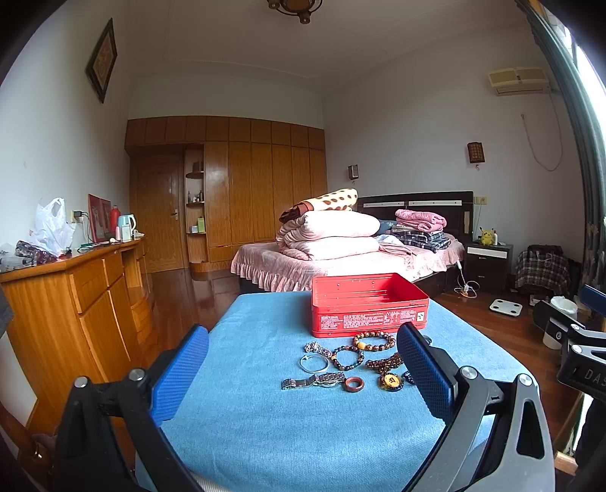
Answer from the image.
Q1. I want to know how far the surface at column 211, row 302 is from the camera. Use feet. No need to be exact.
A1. 7 feet

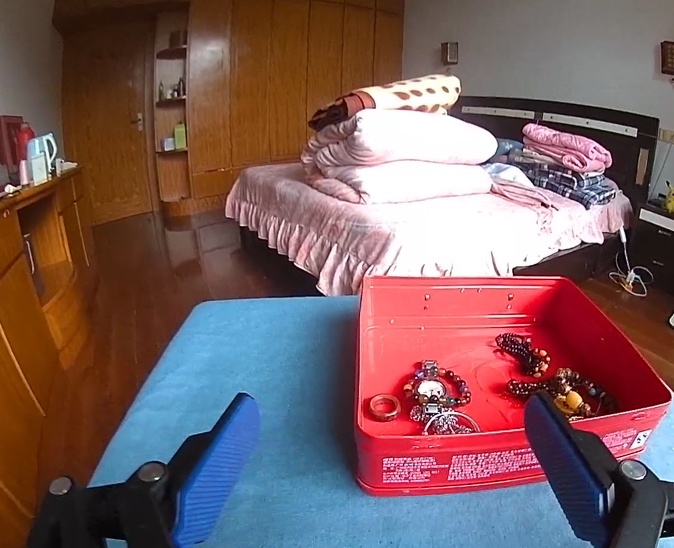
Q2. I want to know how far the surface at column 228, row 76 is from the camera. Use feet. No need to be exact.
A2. 9 feet

